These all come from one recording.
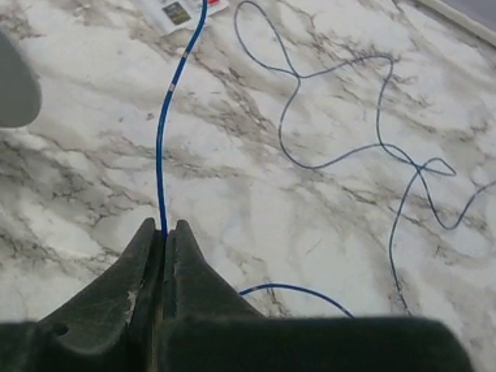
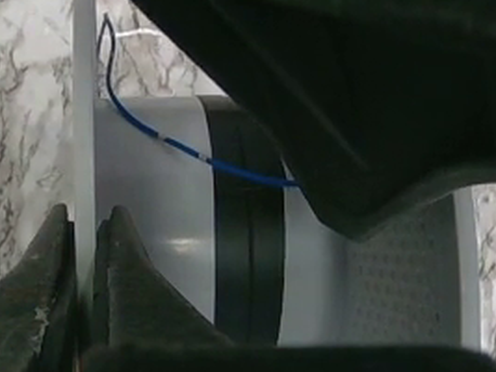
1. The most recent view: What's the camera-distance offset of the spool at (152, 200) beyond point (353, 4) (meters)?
0.111
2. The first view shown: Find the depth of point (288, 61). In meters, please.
0.494
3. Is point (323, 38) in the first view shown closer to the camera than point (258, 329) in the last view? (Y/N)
N.
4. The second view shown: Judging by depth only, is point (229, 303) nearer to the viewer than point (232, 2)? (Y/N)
N.
